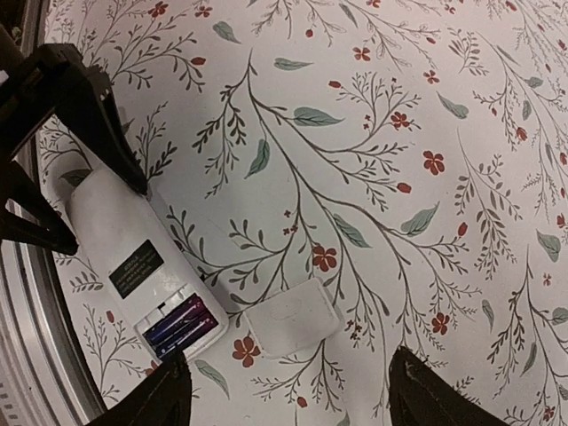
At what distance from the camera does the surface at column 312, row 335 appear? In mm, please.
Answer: 168 mm.
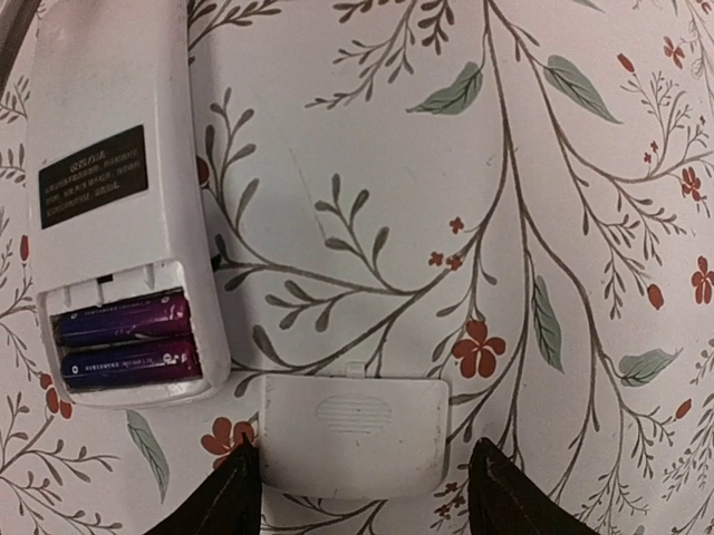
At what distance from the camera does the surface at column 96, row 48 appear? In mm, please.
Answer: 77 mm.
